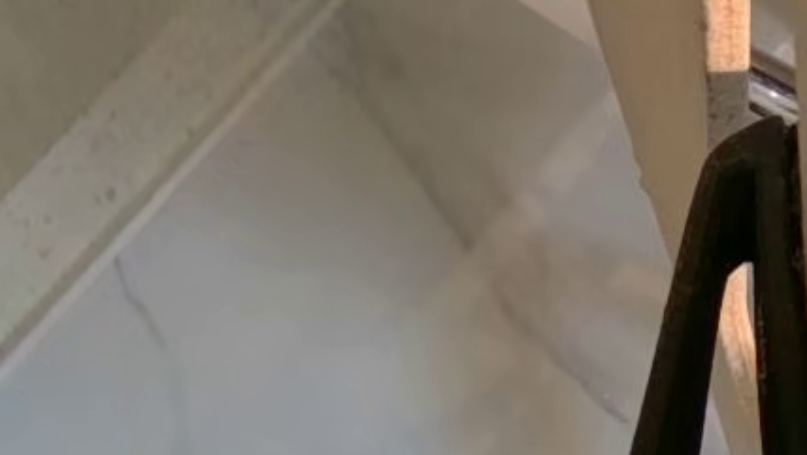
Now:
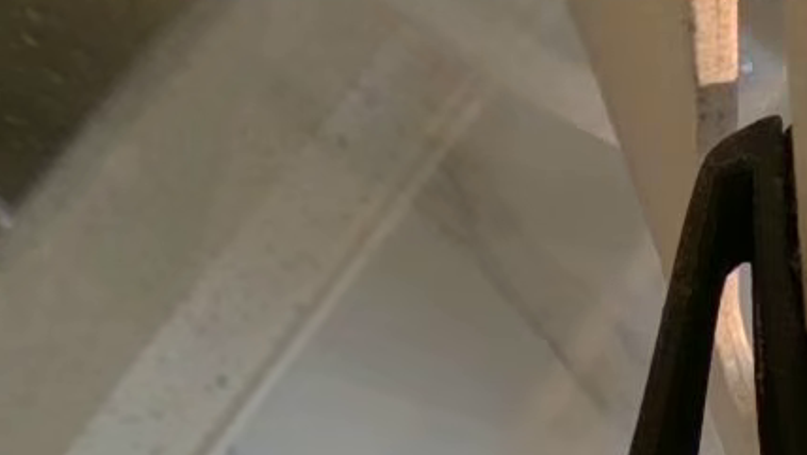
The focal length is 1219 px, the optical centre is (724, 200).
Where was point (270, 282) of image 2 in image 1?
[165, 107]
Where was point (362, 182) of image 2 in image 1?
[260, 21]
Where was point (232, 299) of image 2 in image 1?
[128, 119]
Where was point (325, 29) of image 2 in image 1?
out of view
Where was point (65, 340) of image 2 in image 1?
out of view
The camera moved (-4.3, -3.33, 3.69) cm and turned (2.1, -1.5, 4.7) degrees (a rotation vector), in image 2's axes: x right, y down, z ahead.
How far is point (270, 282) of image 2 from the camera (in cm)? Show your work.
Match in image 1: (165, 107)
Lens distortion: small
Without the rotation = (165, 107) rotated by (-2.1, 1.5, -4.7) degrees = (200, 197)
Disparity in y = 197 - 282 = -85 px
Pixels from centre = 197 - 200 = -3 px
Depth = (focal length * move down - pixels from centre * move ahead) / disparity = (1219 * (-3.33) - (-3) * 3.69) / (-85) = (-4059.27 - (-11.07)) / (-85) = -4048.2 / (-85) = 47.6 cm
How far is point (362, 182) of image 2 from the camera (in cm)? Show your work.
Match in image 1: (260, 21)
Lens distortion: small
Without the rotation = (260, 21) rotated by (-2.1, 1.5, -4.7) degrees = (287, 105)
Disparity in y = 105 - 182 = -77 px
Pixels from centre = 105 - 200 = -95 px
Depth = (focal length * move down - pixels from centre * move ahead) / disparity = (1219 * (-3.33) - (-95) * 3.69) / (-77) = (-4059.27 - (-350.55)) / (-77) = -3708.72 / (-77) = 48.2 cm
